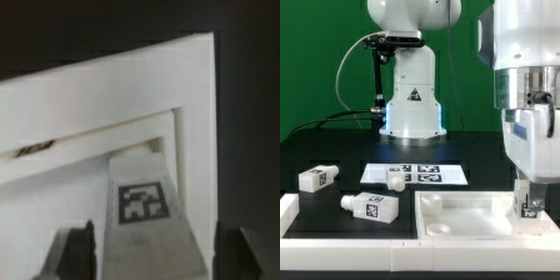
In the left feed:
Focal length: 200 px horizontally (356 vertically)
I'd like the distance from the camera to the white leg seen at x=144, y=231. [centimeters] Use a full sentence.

The white leg seen at x=144, y=231 lies at roughly 6.5 centimeters from the camera.

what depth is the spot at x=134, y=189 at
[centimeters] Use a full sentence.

Seen from the camera, the spot at x=134, y=189 lies at a depth of 8.1 centimeters.

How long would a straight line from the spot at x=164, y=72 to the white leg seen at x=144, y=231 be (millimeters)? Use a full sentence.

The segment joining the spot at x=164, y=72 and the white leg seen at x=144, y=231 has a length of 56 millimeters.

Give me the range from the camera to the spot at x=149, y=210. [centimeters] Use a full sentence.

In this image, the depth of the spot at x=149, y=210 is roughly 7.2 centimeters.

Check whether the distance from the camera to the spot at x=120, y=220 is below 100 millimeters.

yes

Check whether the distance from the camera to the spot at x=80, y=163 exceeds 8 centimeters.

yes

